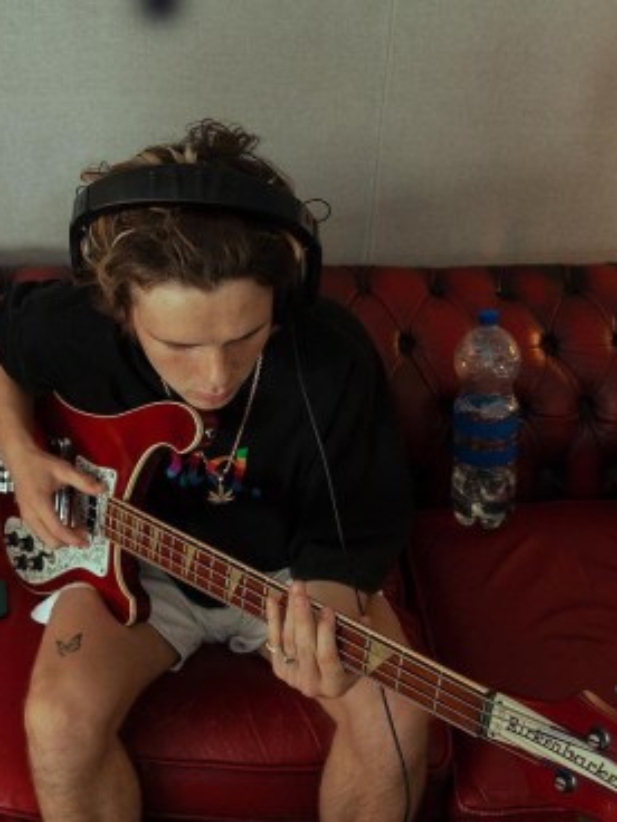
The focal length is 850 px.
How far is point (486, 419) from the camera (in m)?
1.546
